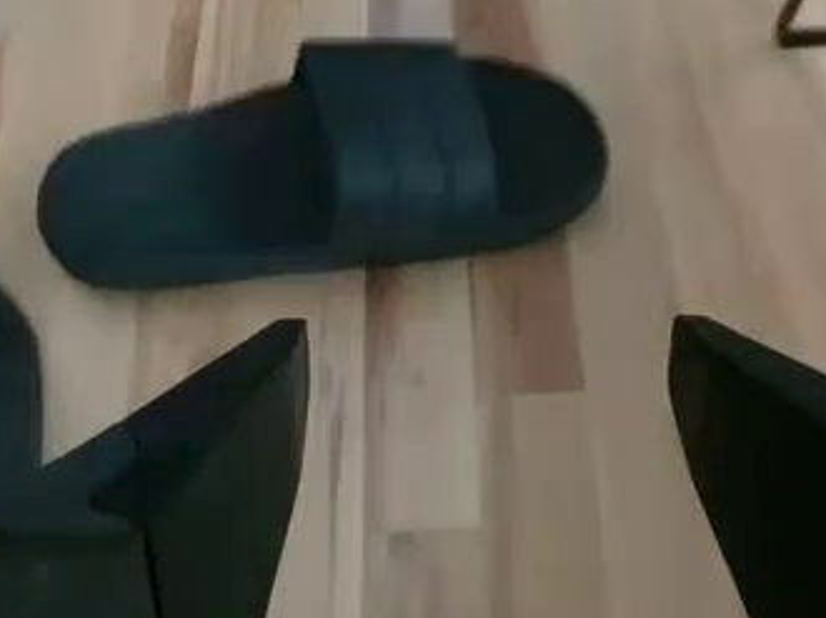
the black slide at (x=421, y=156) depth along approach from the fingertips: 20.5 centimeters
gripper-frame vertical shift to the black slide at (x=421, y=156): 3.4 centimeters down
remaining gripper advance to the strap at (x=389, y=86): 22.8 centimeters
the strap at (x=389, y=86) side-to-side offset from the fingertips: 2.6 centimeters to the left
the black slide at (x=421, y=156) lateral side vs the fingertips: Left
